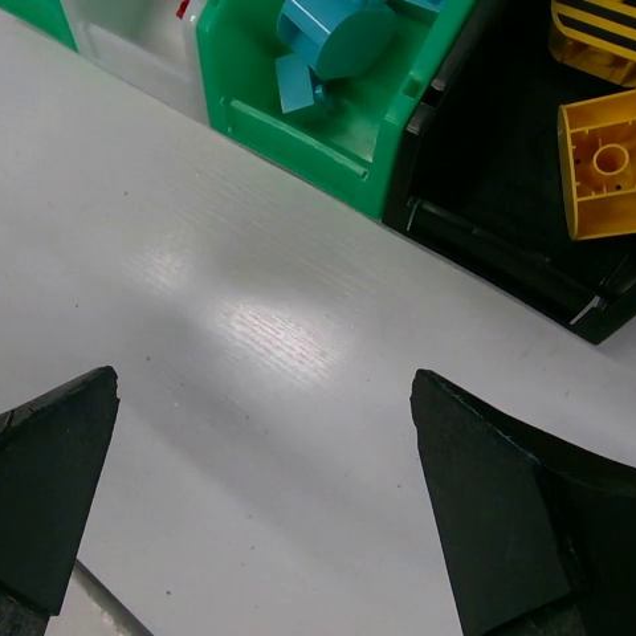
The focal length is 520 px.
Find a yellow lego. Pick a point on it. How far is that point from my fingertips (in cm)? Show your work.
Where the fingertips would meet: pixel (262, 380), depth ≈ 14.9 cm
Yellow lego: pixel (607, 146), depth ≈ 22.2 cm
Ahead = object depth - fingertip depth = 22.2 - 14.9 = 7.3 cm
Right of the fingertips ≈ 14.6 cm
Down from the fingertips ≈ -9.1 cm
Straight-line distance = √(ahead² + right² + down²) = √(7.3² + 14.6² + (-9.1)²) = 18.7 cm
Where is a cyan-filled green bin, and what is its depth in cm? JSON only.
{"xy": [345, 153], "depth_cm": 27.1}
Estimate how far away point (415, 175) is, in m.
0.239
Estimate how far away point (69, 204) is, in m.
0.404
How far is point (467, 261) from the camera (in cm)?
25.7
